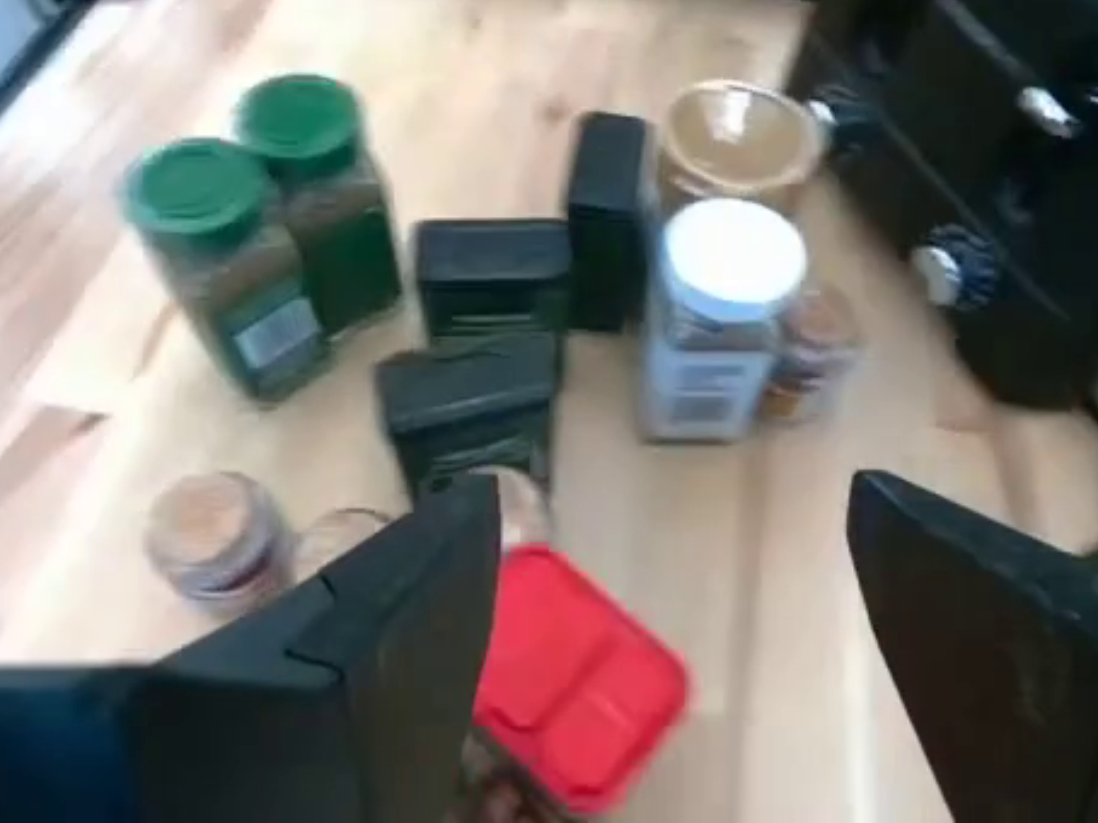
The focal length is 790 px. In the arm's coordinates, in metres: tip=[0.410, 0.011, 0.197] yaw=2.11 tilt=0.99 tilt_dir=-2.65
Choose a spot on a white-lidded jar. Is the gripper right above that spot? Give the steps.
White-lidded jar: at (721, 315)
Spot straight below the gripper: (611, 724)
Gap right in the image ≈ 0.035 m
Gap up in the image ≈ 0.122 m
Image right, in the arm's axes = (cos(yaw), sin(yaw)) = (cos(2.11), sin(2.11)) = (-0.513, 0.858)
Image up, in the arm's axes = (-sin(yaw), cos(yaw)) = (-0.858, -0.513)
Move = gap right × image right + gap up × image up = 0.035 × (-0.513, 0.858) + 0.122 × (-0.858, -0.513) = (-0.123, -0.033) m
New position = tip + move = (0.410, 0.011) + (-0.123, -0.033) = (0.287, -0.022) m
Length of the move = √((-0.123)² + (-0.033)²) = 0.127 m
Lined up (within 0.02 m)? 0.127 ≥ 0.02, so no
